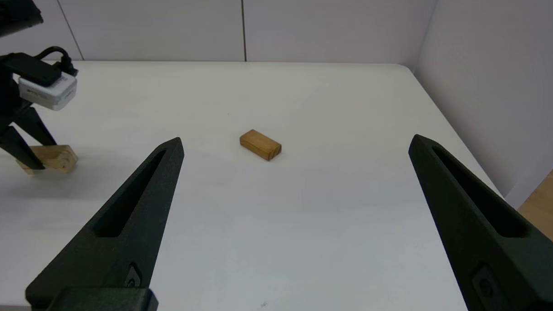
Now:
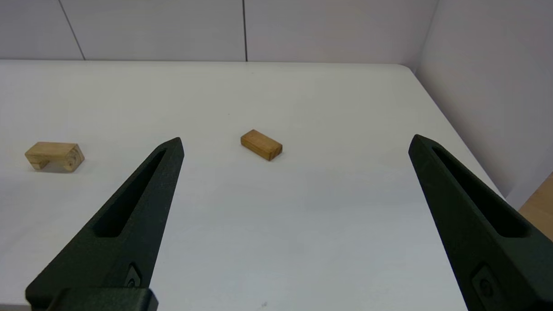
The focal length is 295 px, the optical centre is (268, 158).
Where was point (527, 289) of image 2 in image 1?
on the gripper
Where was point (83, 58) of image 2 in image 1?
[82, 58]
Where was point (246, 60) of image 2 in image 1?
[245, 60]
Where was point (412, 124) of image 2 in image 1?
[411, 125]
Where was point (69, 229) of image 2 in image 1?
[68, 230]
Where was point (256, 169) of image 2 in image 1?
[255, 169]
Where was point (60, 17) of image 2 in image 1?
[59, 16]
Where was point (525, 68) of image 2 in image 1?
[524, 68]
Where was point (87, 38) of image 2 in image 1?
[85, 38]
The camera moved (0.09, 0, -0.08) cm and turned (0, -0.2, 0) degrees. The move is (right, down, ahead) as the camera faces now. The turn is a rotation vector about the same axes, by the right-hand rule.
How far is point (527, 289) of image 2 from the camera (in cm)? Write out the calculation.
In image 1: it moves with the camera, so can't triangulate
Depth ~ 6.4 cm
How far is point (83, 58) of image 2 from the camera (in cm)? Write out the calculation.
In image 1: (82, 58)
Lens distortion: small
Without the rotation = (82, 58) rotated by (0, 0.2, 0) degrees = (83, 58)
Parallax in x = 83 - 83 = 0 px, too small to triangulate
Depth ~ 67.6 cm
